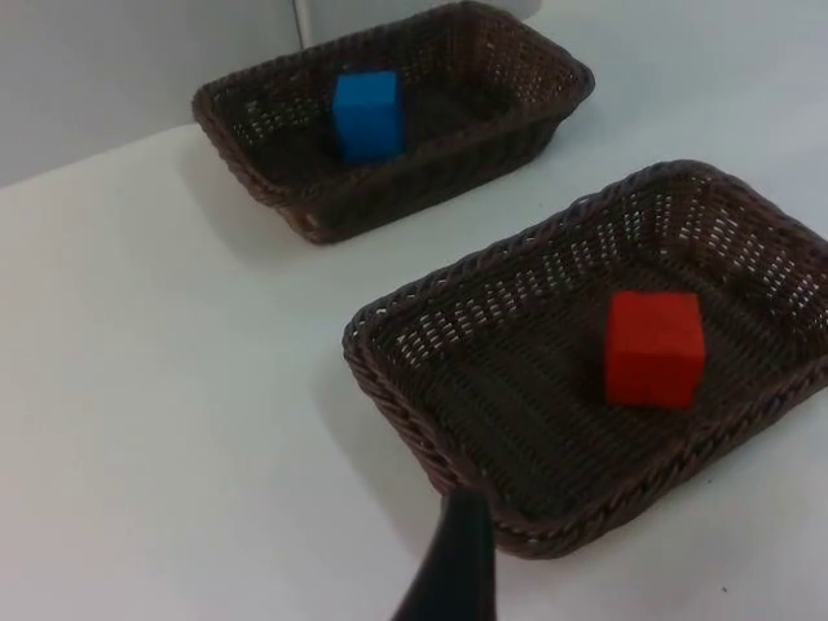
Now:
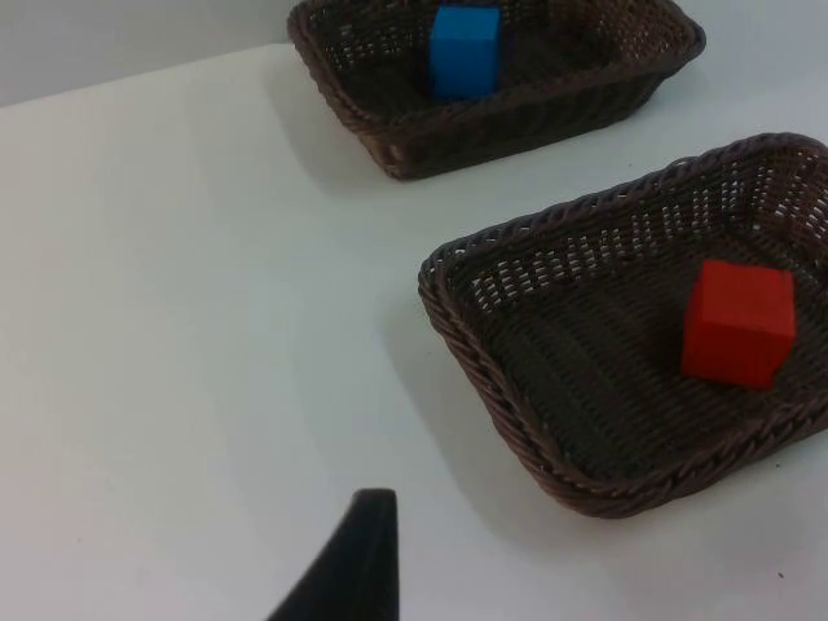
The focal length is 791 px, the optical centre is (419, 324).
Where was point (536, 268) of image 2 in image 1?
[458, 317]
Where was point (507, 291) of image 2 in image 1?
[433, 343]
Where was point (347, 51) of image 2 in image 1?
[255, 125]
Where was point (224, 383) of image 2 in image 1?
[162, 471]
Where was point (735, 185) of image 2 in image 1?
[637, 215]
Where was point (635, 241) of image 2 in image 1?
[550, 279]
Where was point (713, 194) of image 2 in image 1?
[617, 226]
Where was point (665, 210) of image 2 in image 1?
[574, 247]
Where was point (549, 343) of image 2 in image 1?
[479, 389]
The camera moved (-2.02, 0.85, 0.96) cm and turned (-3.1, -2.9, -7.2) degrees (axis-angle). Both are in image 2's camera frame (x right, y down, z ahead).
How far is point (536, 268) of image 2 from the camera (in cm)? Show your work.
Same point in image 1: (458, 317)
Lens distortion: small
Without the rotation = (458, 317) rotated by (3.1, 2.9, 7.2) degrees = (502, 282)
Shift in x = 502 - 536 = -34 px
Pixels from centre = 502 - 419 = 83 px
Depth = (focal length · move right - pixels from centre · move ahead) / shift = (791 · (-2.02) - 83 · 0.96) / (-34) = (-1597.82 - 79.68) / (-34) = -1677.5 / (-34) = 49.3 cm
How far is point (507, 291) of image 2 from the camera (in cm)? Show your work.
Same point in image 1: (433, 343)
Lens distortion: small
Without the rotation = (433, 343) rotated by (3.1, 2.9, 7.2) degrees = (473, 304)
Shift in x = 473 - 507 = -34 px
Pixels from centre = 473 - 419 = 54 px
Depth = (focal length · move right - pixels from centre · move ahead) / shift = (791 · (-2.02) - 54 · 0.96) / (-34) = (-1597.82 - 51.84) / (-34) = -1649.66 / (-34) = 48.5 cm
